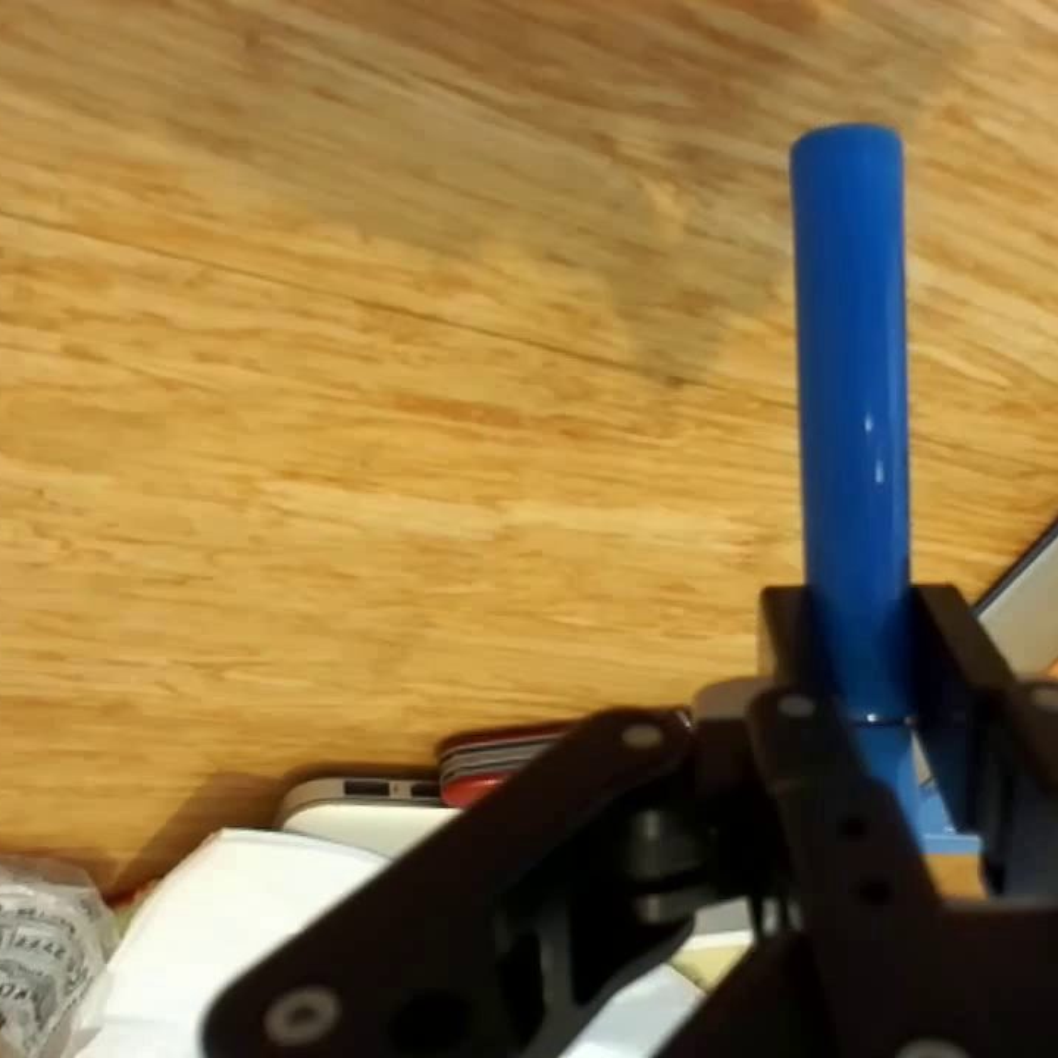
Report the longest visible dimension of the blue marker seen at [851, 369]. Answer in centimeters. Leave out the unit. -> 8.7
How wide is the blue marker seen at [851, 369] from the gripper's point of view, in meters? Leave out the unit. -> 0.016
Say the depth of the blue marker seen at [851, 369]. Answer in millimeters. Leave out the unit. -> 156
